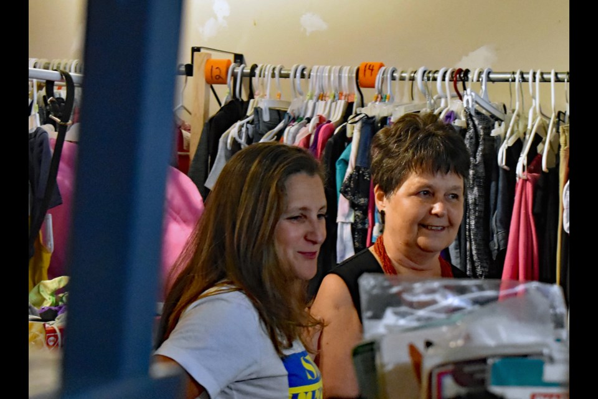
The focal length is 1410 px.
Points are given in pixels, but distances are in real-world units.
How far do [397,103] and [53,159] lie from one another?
3.68 metres

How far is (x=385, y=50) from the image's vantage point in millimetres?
7078

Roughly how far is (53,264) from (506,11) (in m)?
2.60

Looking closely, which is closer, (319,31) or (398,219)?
(398,219)

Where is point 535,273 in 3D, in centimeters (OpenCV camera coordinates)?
(80, 25, 478)

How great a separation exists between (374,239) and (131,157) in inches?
176

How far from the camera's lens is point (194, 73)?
6336mm

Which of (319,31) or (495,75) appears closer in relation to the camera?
(495,75)

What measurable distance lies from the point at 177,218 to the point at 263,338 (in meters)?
3.10

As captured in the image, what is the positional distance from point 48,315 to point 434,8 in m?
3.52

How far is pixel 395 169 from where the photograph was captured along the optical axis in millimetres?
3436

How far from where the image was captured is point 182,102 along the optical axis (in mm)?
7363

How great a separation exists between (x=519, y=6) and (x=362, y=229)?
1817mm

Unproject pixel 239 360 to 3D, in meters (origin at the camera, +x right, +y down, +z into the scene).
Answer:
(-0.09, 0.24, 2.09)

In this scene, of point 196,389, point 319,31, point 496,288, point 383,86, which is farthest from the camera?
point 319,31

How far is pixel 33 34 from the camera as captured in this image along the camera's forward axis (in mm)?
8516

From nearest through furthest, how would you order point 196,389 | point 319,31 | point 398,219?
point 196,389 < point 398,219 < point 319,31

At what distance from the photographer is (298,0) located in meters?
7.45

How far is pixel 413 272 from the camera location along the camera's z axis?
3.30 metres

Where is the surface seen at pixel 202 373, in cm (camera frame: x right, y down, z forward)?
(-13, 23, 188)

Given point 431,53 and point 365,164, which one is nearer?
point 365,164

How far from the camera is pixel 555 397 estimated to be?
0.87 metres

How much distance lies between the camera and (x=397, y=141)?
11.4 ft
